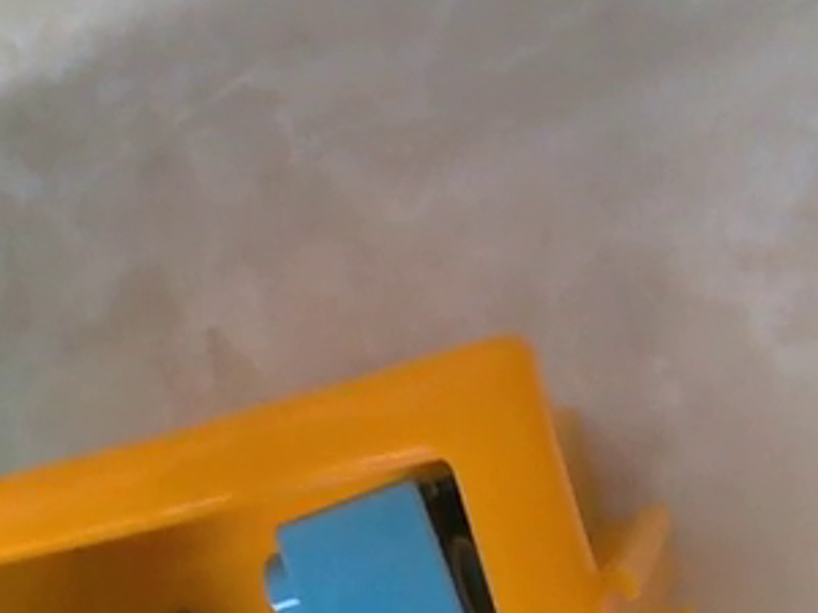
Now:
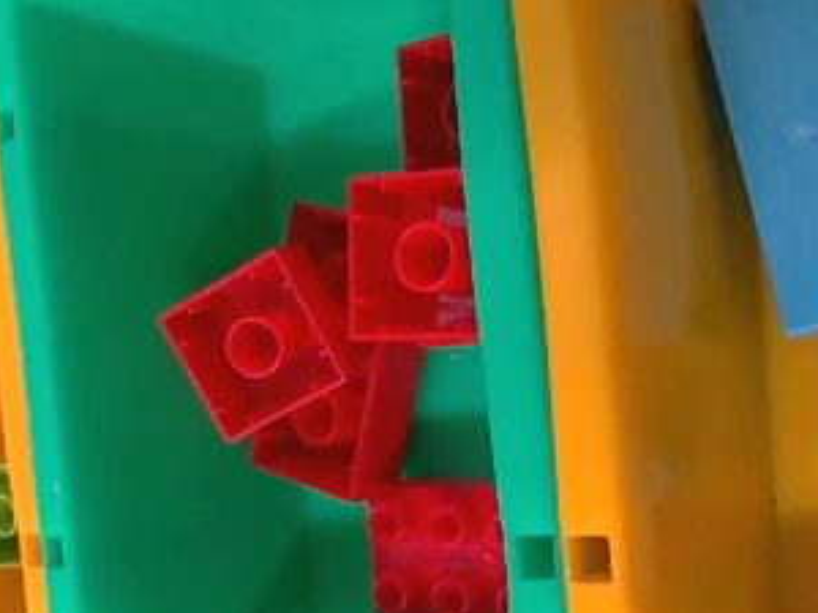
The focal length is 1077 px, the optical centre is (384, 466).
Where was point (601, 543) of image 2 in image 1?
out of view
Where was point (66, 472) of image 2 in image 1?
out of view
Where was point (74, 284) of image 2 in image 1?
out of view
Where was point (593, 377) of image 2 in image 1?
out of view
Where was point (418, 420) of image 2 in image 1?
out of view
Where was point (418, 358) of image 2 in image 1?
out of view
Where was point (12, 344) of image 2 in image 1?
out of view
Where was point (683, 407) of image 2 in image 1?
out of view
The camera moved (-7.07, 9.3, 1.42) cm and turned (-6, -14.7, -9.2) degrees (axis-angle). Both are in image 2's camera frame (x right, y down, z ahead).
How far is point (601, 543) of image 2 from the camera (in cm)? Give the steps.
In image 1: out of view, so can't triangulate
Depth by eye ≈ 15.5 cm
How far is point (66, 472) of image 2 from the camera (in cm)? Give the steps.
In image 1: out of view, so can't triangulate
Depth by eye ≈ 22.1 cm
